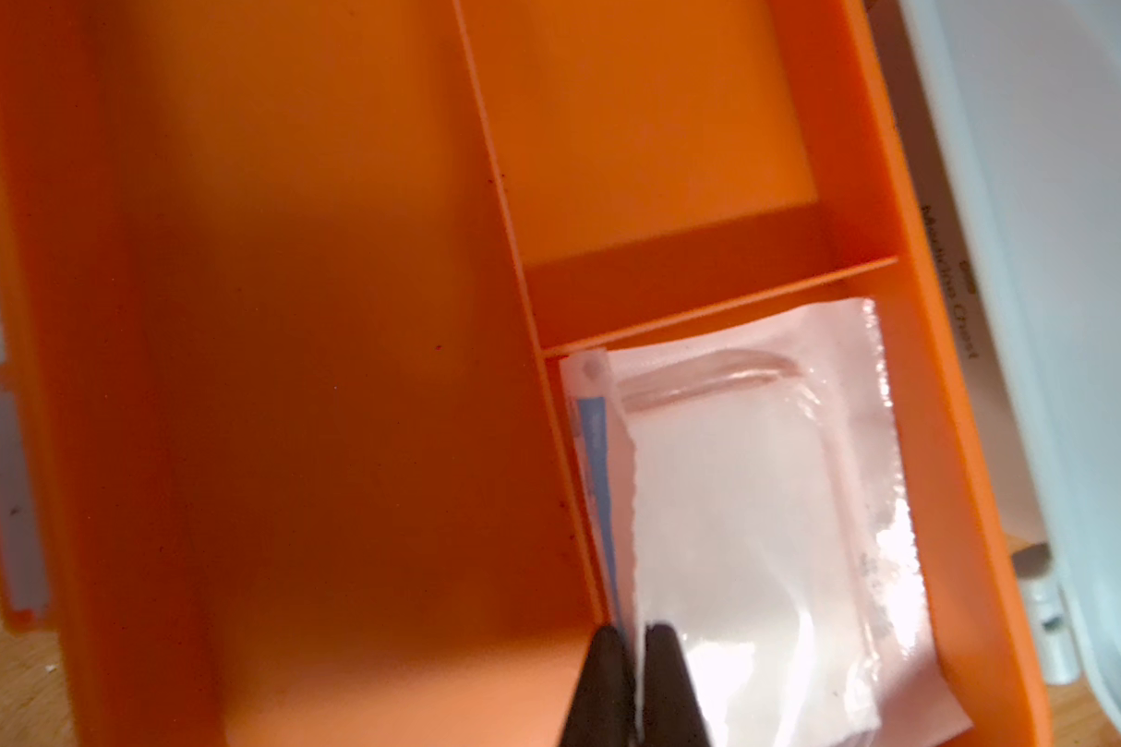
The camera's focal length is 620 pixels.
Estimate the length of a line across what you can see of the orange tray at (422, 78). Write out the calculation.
Actual size ≈ 15.7 cm
Edge pixels: (17, 406), (928, 267)
Apparent size = √((928 − 17)² + (406 − 267)²) = 922 px
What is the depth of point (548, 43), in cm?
13.6
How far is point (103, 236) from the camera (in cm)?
11.4
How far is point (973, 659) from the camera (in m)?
0.129
